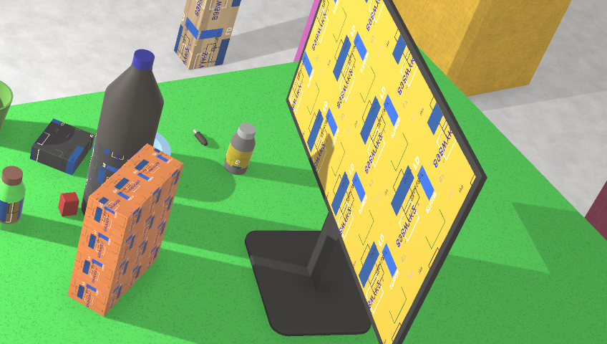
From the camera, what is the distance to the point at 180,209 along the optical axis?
1.867 m

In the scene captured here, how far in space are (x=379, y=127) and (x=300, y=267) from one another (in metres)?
0.353

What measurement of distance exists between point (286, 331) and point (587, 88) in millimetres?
2797

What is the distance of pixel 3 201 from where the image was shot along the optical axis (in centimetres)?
168.6

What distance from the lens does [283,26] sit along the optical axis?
3966mm

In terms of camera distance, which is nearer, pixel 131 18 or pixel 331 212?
pixel 331 212

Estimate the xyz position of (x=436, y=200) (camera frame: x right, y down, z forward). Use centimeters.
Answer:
(16.7, 3.5, 141.7)

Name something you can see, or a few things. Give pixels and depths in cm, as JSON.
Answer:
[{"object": "box", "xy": [124, 228], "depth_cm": 153.9}, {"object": "bottle", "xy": [240, 150], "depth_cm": 193.6}]

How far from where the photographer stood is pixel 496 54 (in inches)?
152.30

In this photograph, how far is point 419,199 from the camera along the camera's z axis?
1.458 meters

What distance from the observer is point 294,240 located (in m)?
1.874

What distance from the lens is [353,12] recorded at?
65.72 inches

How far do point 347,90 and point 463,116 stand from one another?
678 mm

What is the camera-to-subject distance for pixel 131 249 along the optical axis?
161.1 cm

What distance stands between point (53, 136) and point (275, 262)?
425 mm

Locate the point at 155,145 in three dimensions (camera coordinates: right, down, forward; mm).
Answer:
(-251, -44, 1915)

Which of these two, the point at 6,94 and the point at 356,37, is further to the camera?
the point at 6,94

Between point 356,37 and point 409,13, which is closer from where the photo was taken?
point 356,37
